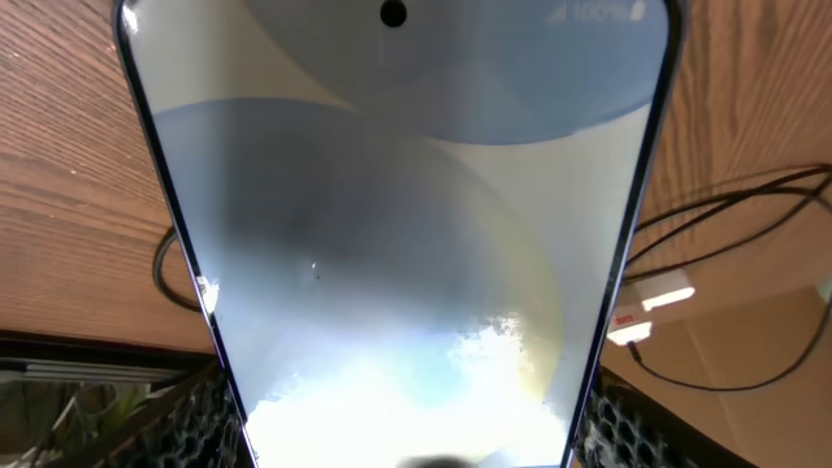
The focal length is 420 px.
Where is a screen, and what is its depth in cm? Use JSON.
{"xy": [404, 234], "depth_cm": 6.8}
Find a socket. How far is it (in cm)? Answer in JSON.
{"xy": [644, 312], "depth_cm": 47.0}
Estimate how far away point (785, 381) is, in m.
0.718
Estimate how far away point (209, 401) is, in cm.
7.8
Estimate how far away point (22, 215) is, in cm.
19.3
